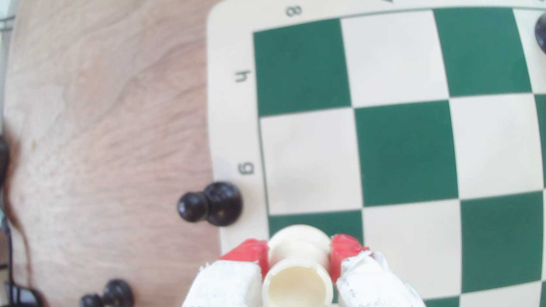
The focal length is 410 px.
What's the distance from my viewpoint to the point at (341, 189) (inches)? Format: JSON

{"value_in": 5.9}

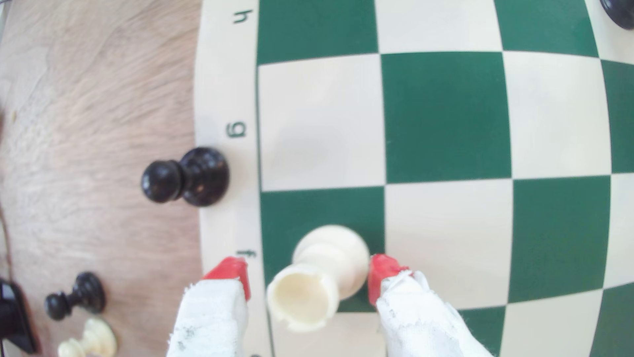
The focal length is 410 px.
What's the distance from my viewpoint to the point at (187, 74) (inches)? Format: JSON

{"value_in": 4.9}

